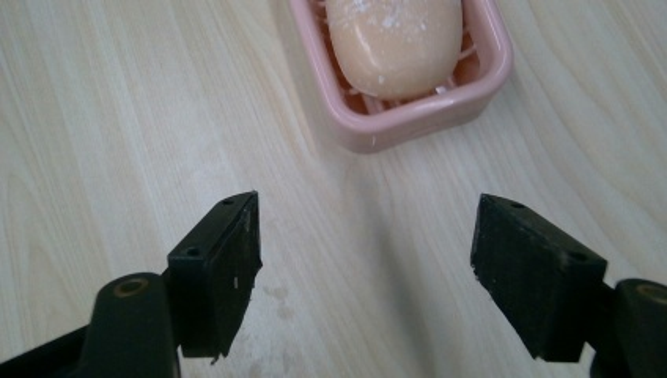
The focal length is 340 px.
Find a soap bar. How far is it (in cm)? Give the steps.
Location: (395, 35)
Endpoints: (334, 49), (460, 49)
Size in pixels = 460 - 334 = 126 px
Real size ≈ 5.2 cm
Depth = focal length · real size / size in pixels = 340 · 5.2 / 126 = 14.0 cm
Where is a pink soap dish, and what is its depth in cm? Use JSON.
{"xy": [373, 123], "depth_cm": 14.1}
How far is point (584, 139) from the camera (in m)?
0.167
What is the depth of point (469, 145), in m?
0.172
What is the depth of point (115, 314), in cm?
5.8
